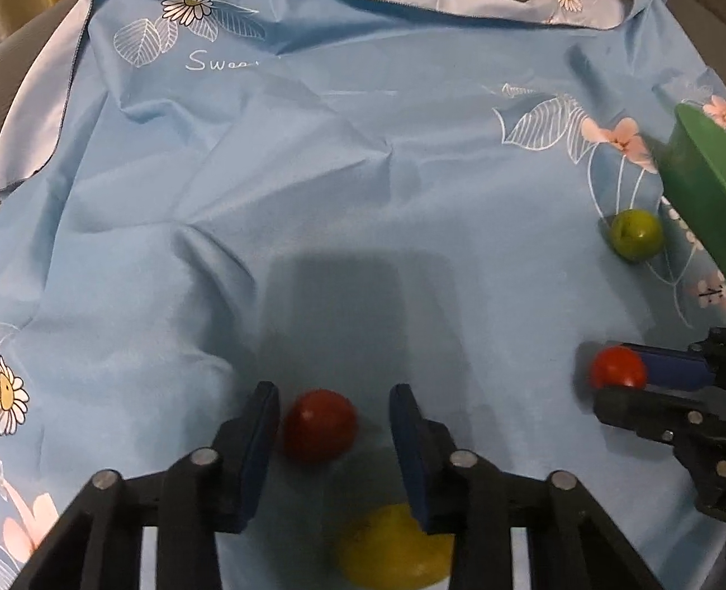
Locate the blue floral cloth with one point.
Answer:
(337,193)

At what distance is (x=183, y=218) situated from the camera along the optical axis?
149 mm

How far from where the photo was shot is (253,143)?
177mm

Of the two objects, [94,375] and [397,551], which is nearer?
[397,551]

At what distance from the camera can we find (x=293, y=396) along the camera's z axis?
135 mm

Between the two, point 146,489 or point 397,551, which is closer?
point 146,489

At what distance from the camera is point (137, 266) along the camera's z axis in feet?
0.432

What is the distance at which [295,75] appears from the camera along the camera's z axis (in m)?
0.273

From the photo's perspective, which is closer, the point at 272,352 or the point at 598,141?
the point at 272,352

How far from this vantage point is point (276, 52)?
31.8cm

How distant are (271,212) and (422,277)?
8.0 cm

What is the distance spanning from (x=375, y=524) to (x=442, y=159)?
178 mm

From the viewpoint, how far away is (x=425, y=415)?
13.2 cm

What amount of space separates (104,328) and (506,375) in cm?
18.1

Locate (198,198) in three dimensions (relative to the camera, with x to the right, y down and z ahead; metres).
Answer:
(-0.086, -0.052, 0.161)

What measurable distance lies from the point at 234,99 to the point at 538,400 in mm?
289

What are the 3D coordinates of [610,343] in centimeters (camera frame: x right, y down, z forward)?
(13.0, 2.4, 14.4)

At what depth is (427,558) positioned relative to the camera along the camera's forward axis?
0.081m

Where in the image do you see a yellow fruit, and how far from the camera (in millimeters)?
(393,547), 82 millimeters
